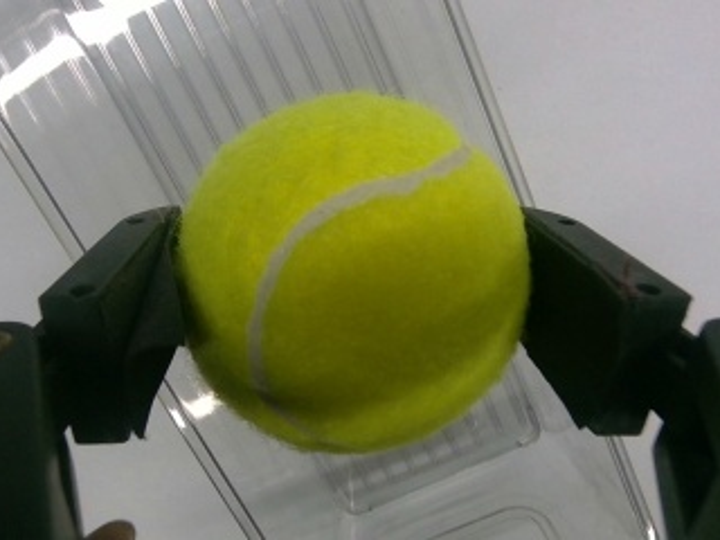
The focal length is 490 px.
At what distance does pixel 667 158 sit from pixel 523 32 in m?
0.072

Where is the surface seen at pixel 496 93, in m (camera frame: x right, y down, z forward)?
(0.048, -0.062, 0.176)

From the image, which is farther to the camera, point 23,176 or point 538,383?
point 538,383

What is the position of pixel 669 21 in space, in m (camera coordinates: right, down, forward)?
(0.106, -0.086, 0.175)

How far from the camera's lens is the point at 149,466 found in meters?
0.200

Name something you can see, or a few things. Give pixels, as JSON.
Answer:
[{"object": "yellow tennis ball", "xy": [354, 271]}]

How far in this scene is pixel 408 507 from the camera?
216 millimetres

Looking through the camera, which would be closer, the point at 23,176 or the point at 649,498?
the point at 23,176

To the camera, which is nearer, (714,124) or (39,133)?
(39,133)

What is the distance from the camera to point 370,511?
215 millimetres

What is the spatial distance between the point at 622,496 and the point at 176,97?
0.248m

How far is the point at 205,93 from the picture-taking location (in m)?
0.166

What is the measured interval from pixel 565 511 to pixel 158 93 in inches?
9.51

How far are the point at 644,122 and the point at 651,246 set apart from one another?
4.7cm

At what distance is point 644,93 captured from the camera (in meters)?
0.181

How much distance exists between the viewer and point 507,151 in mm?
181

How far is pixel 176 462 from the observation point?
0.201 metres

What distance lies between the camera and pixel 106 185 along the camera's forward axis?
0.560 feet
